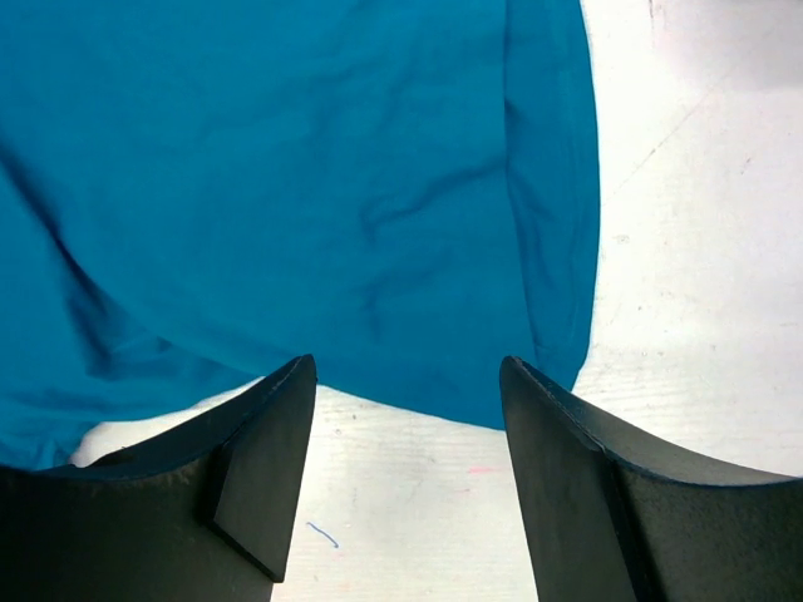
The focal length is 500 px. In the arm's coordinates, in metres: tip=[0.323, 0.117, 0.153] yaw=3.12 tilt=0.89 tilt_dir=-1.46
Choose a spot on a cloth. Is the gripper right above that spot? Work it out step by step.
Cloth: at (246, 184)
Spot straight below the gripper: (447, 340)
Offset right in the picture ≈ -0.119 m
Offset up in the picture ≈ 0.091 m
Picture right, in the arm's axes = (cos(yaw), sin(yaw)) = (cos(3.12), sin(3.12)) = (-1.000, 0.022)
Picture up, in the arm's axes = (-sin(yaw), cos(yaw)) = (-0.022, -1.000)
Move = offset right × picture right + offset up × picture up = -0.119 × (-1.000, 0.022) + 0.091 × (-0.022, -1.000) = (0.117, -0.094) m
New position = tip + move = (0.323, 0.117) + (0.117, -0.094) = (0.440, 0.023) m
Length of the move = √(0.117² + (-0.094)²) = 0.150 m
Lined up (within 0.02 m)? 0.150 ≥ 0.02, so no
